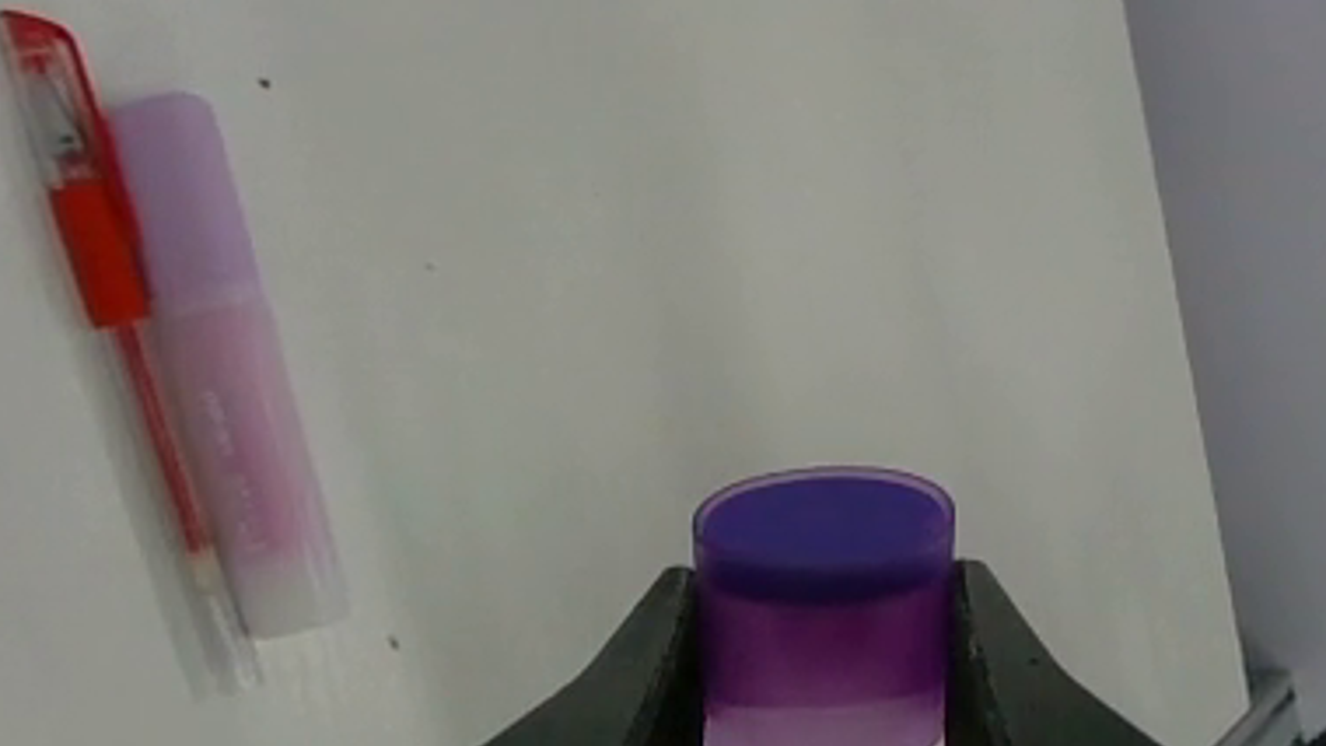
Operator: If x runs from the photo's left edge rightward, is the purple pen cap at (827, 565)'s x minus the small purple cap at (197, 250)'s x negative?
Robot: no
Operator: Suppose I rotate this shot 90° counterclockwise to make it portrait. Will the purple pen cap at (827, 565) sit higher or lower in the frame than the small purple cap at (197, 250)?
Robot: higher
